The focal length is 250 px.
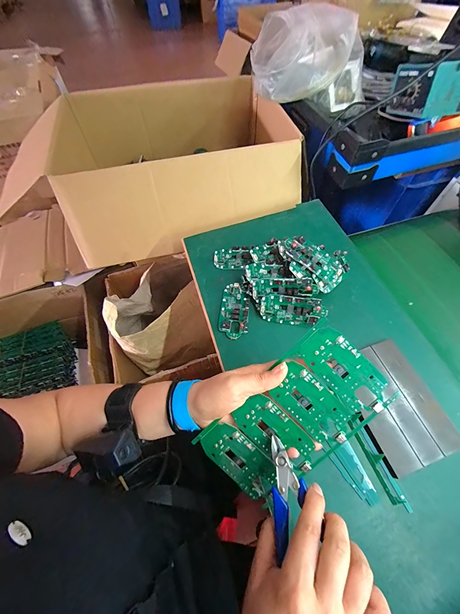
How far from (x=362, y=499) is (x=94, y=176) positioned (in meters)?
0.641

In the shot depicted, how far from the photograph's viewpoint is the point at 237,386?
0.240 meters

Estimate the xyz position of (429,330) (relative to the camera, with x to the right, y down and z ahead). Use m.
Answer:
(0.310, 0.037, 0.388)

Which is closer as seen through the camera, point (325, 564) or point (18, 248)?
point (325, 564)

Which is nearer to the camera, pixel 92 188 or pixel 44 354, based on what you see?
pixel 92 188

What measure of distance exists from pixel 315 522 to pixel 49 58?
1237 millimetres

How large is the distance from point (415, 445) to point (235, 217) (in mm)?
497

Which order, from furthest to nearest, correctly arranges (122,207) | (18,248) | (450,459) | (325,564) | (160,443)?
(18,248)
(122,207)
(160,443)
(450,459)
(325,564)

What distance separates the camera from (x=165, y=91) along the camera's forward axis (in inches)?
25.88

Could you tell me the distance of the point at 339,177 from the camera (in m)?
0.538

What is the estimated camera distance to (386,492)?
28.6 centimetres

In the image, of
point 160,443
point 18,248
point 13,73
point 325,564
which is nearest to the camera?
point 325,564

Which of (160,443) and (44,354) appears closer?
(160,443)

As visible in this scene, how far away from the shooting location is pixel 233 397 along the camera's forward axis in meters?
0.240

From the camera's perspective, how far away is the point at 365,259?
466 mm

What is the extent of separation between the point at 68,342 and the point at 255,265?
75.1 cm

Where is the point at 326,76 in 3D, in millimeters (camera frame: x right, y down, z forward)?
(212, -503, 561)

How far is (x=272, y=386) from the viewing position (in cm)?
24.2

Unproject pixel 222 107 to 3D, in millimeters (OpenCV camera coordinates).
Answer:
(-20, -573, 743)

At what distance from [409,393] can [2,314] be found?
3.267 feet

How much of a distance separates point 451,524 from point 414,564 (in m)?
0.063

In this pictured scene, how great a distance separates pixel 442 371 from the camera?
350 mm

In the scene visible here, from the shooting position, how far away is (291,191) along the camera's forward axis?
22.30 inches
